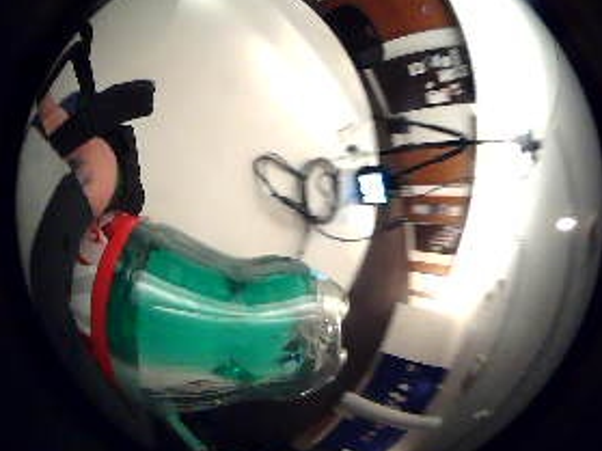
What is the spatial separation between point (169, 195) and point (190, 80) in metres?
0.204

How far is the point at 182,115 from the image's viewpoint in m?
0.185

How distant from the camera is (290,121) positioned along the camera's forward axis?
320 mm

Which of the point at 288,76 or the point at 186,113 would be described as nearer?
the point at 186,113

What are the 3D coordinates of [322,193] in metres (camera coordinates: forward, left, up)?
(0.418, -0.056, 0.084)

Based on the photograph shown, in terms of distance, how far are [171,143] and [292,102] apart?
27.7 centimetres

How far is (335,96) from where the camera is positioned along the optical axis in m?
0.416

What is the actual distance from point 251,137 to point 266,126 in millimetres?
45

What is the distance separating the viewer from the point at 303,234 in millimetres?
368

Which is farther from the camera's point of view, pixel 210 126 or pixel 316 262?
pixel 316 262

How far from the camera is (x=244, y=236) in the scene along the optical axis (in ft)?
0.917

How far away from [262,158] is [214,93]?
0.153 m

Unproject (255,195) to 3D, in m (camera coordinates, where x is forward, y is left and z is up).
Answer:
(0.286, 0.082, 0.054)

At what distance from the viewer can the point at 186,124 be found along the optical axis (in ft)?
0.635

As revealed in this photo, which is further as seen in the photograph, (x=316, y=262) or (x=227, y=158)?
(x=316, y=262)

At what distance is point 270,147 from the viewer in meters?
0.297

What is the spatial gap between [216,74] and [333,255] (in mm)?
523

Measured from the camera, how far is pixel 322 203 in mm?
420

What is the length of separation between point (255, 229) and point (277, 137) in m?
0.192

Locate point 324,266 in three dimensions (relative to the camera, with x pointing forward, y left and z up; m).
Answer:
(0.446, -0.065, -0.115)

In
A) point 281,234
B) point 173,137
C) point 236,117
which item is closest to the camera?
point 173,137

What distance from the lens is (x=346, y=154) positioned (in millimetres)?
464

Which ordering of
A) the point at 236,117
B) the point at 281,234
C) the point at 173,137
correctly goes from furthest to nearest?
the point at 281,234
the point at 236,117
the point at 173,137
